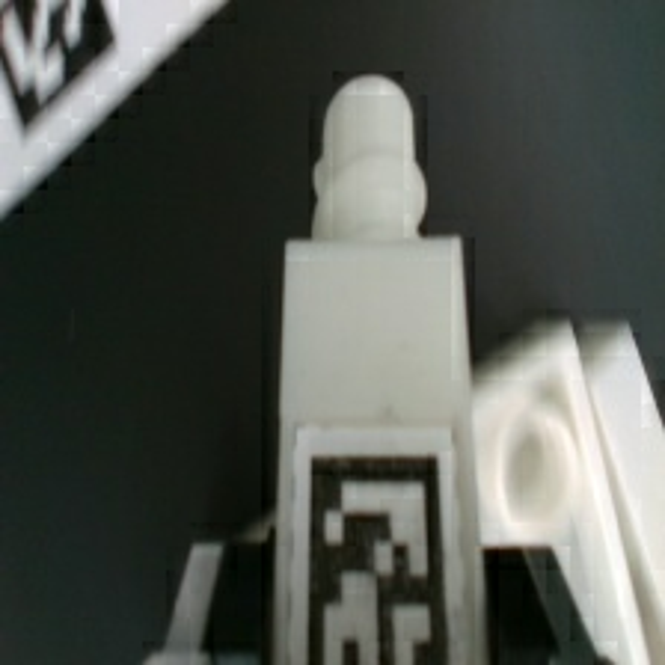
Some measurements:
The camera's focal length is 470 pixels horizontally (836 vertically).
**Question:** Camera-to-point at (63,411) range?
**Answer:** About 204 mm

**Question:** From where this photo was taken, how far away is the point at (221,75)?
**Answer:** About 206 mm

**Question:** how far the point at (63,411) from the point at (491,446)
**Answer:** About 180 mm

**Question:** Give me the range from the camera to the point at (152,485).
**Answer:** About 205 mm

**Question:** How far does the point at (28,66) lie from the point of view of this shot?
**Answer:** About 203 mm

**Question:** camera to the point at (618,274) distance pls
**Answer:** About 210 mm

